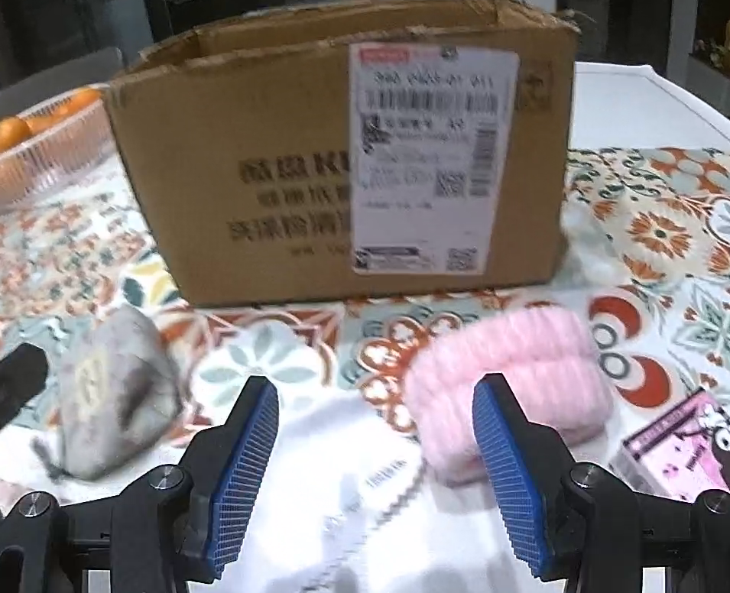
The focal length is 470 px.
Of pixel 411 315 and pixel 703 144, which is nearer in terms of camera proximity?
pixel 411 315

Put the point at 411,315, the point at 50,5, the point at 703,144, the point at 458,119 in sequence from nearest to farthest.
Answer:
the point at 458,119
the point at 411,315
the point at 703,144
the point at 50,5

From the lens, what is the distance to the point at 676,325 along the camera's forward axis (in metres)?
0.233

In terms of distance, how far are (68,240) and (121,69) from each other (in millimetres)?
474

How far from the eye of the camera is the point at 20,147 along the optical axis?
415 millimetres

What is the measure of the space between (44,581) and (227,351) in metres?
0.216

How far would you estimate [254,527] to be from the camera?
185 millimetres

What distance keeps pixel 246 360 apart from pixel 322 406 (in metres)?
0.058

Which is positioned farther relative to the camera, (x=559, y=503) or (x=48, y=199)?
(x=48, y=199)

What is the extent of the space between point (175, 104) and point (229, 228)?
0.075 metres

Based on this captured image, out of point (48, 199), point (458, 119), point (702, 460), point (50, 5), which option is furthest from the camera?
point (50, 5)

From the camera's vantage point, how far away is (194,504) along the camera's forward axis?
77 millimetres

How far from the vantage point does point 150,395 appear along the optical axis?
8.93 inches

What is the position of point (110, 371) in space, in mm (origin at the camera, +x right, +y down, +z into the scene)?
(-138, 43, 228)

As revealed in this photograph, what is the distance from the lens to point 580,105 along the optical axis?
475 millimetres

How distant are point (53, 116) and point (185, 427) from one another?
1.872ft

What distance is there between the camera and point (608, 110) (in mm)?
461

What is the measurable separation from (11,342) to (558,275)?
39.6 centimetres

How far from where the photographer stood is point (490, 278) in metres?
0.267

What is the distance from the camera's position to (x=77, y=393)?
0.232 m

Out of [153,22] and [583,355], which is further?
[153,22]

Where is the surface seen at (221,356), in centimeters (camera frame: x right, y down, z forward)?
(-8.3, 3.5, 26.3)

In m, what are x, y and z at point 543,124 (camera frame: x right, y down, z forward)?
(0.084, -0.080, 0.200)
